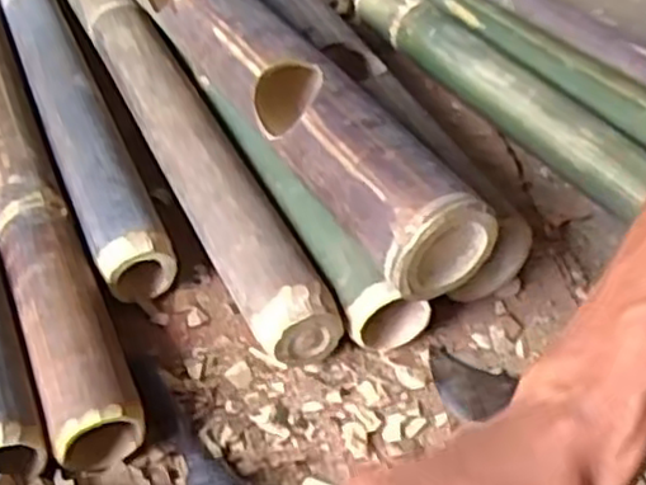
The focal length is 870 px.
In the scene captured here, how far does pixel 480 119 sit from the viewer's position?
814 millimetres

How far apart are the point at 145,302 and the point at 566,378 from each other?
1.307 feet

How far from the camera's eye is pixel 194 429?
57.1 centimetres

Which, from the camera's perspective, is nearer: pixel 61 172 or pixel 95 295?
pixel 95 295

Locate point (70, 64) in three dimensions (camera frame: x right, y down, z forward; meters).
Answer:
(-0.226, -0.159, 0.768)

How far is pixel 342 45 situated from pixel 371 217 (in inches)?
10.58

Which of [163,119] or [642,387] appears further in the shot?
[163,119]

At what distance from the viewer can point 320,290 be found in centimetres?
58.4

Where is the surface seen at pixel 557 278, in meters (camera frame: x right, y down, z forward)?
(0.179, 0.028, 0.680)

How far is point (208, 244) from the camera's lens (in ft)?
2.102

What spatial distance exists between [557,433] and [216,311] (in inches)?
15.41

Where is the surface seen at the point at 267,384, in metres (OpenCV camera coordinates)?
(-0.039, 0.098, 0.599)

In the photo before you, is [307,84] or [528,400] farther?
[307,84]

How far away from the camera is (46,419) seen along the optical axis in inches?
20.41

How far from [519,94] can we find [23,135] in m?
0.417

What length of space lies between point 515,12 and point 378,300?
0.403m

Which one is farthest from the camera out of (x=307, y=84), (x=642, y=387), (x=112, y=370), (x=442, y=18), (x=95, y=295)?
(x=442, y=18)

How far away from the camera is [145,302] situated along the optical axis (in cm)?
63.5

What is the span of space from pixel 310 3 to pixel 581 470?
2.060 ft

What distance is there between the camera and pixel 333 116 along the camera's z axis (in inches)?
23.00

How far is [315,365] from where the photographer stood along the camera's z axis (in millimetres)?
602

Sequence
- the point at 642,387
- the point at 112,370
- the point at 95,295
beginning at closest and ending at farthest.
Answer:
the point at 642,387
the point at 112,370
the point at 95,295

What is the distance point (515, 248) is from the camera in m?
0.645
